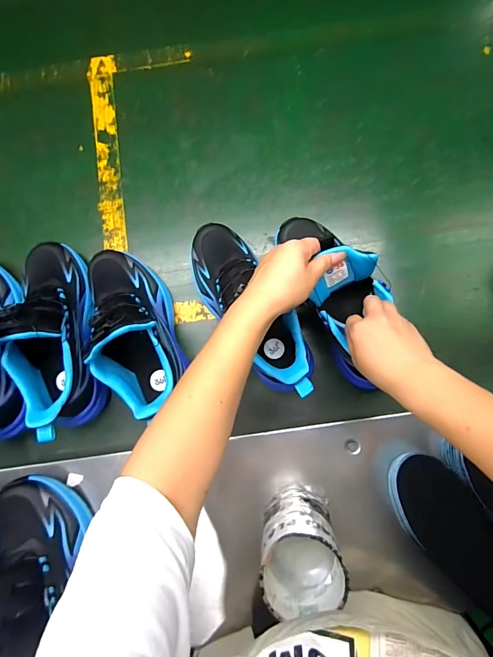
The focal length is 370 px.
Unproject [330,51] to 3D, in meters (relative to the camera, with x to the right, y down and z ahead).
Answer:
(0.134, -0.442, 0.551)

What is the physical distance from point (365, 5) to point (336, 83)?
0.150 m

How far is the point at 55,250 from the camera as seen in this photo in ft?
1.618

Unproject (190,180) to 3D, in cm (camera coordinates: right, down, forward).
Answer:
(-8.3, -22.7, 54.3)

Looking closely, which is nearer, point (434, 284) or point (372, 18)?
point (434, 284)

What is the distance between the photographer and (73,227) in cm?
53.9

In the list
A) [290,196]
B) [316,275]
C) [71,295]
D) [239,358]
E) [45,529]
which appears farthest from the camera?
[290,196]

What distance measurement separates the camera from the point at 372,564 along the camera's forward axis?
1.600 feet

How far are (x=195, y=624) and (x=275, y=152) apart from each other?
2.061ft

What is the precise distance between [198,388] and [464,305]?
411mm

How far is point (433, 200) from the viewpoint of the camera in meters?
0.517

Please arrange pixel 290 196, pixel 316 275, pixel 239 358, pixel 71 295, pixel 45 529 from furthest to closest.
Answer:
1. pixel 290 196
2. pixel 71 295
3. pixel 45 529
4. pixel 316 275
5. pixel 239 358

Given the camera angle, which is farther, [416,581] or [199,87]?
[199,87]

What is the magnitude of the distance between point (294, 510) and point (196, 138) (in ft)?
1.743

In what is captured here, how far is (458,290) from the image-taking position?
49.3 centimetres

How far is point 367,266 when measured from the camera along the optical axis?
0.397 m

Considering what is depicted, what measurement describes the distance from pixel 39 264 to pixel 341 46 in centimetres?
56.2

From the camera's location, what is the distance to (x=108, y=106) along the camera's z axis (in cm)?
56.4

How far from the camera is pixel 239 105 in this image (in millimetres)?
550

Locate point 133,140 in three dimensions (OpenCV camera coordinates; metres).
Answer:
(-0.173, -0.295, 0.555)

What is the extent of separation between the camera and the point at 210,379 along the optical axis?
293mm

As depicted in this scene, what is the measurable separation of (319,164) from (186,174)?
201 mm

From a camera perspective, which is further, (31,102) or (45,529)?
(31,102)
